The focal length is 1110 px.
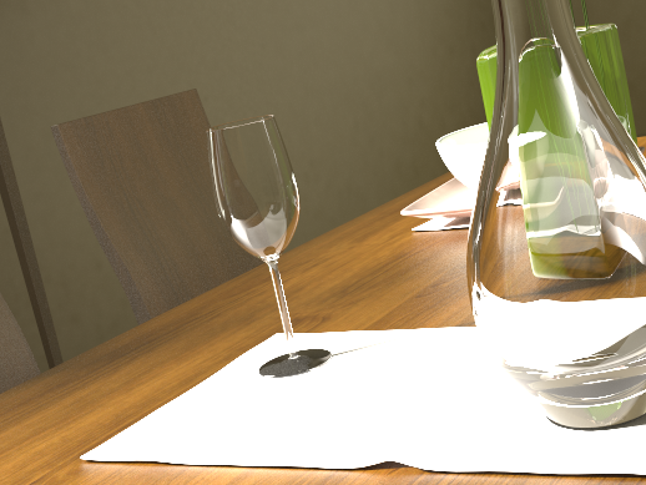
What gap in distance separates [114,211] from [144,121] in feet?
0.65

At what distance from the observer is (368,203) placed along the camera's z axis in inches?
221

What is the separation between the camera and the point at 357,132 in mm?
5560

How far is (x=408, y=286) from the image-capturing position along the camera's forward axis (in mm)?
1247

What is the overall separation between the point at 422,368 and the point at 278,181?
207 mm

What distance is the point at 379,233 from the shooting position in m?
1.56

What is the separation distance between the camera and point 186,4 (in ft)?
15.1

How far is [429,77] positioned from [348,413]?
5411mm

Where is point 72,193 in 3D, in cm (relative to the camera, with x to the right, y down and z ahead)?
(-90, -18, 410)

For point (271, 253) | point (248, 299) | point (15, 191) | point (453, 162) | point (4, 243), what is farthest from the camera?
point (4, 243)

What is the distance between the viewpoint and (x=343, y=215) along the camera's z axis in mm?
5431

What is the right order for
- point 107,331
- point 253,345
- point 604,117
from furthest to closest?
1. point 107,331
2. point 253,345
3. point 604,117

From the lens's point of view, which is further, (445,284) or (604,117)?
(445,284)

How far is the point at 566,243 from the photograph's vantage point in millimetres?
688

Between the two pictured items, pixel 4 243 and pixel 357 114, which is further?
pixel 357 114

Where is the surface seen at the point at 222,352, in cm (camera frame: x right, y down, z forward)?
(-10, 11, 116)

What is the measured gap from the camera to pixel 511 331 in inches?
28.3

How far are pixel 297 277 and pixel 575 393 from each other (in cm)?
72

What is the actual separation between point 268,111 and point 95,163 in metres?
3.19

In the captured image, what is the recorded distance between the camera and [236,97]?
484 cm

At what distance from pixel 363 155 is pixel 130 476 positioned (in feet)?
15.7

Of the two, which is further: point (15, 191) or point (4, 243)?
point (4, 243)

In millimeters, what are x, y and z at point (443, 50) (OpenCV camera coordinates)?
(692, -1108, 6304)
